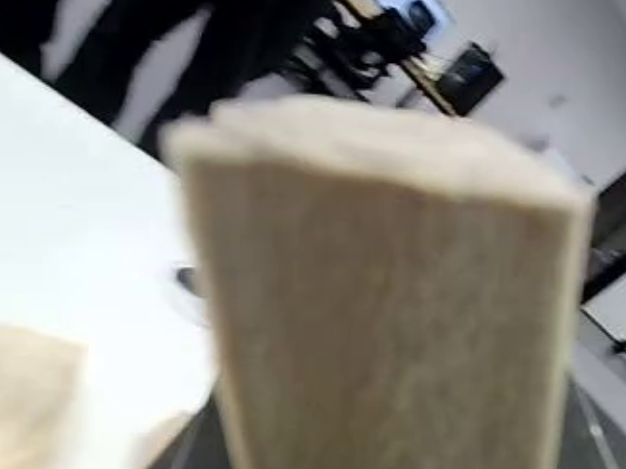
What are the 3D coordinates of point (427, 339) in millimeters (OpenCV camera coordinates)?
(10, 9, 49)

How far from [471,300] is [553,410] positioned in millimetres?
14

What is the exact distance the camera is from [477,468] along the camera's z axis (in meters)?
0.050

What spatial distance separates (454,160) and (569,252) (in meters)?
0.013

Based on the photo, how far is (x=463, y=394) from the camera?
0.050 metres

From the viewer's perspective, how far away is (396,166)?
0.161 feet

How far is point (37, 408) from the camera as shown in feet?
0.880

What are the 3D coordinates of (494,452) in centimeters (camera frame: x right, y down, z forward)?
(1.7, 2.0, 5.0)

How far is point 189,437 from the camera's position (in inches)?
2.58

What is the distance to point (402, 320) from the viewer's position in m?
0.049

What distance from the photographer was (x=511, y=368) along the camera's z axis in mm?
49

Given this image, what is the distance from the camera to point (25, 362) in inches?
11.14

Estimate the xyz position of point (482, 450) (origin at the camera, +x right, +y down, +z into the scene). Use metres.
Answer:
(0.016, 0.020, 0.050)

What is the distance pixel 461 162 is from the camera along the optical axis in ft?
0.169

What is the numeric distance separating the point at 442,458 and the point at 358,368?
0.012 meters
